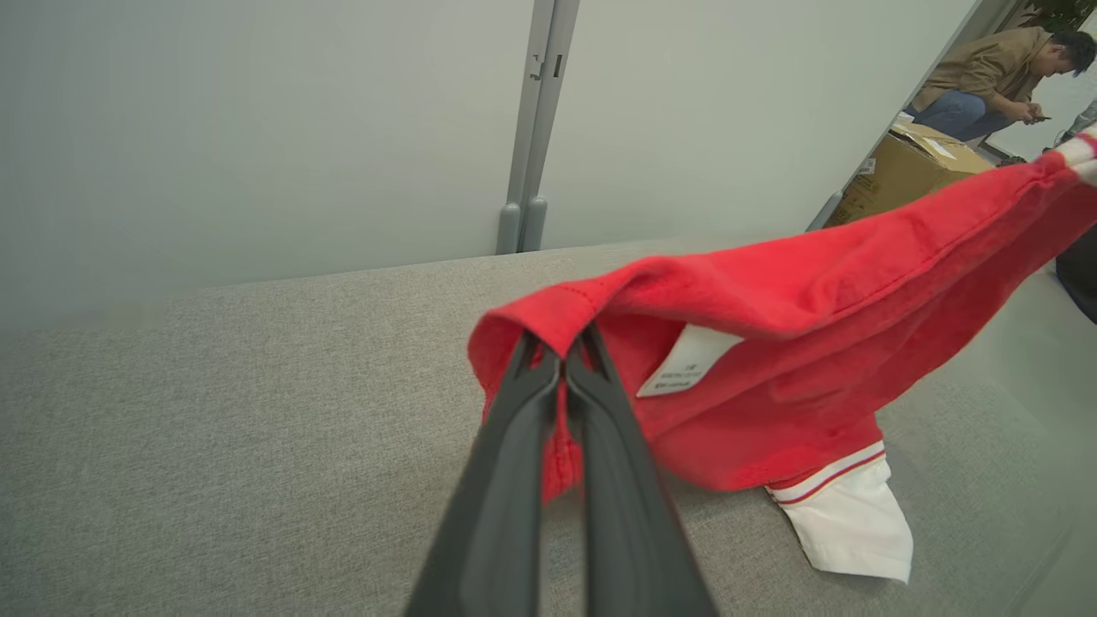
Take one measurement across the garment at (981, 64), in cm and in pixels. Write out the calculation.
Real size ≈ 26.5 cm
Edge pixels: (979, 39), (984, 100)
Size in pixels = √((984 − 979)² + (100 − 39)²) = 61 px
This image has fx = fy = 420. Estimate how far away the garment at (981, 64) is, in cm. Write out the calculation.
Distance = focal length × real size ÷ size in pixels = 420 × 26.5 ÷ 61 = 182.5 cm
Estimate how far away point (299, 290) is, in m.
0.35
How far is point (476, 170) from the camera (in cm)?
64.0
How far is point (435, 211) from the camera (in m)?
0.66
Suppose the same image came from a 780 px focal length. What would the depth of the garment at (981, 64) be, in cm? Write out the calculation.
Distance = focal length × real size ÷ size in pixels = 780 × 26.5 ÷ 61 = 338.9 cm
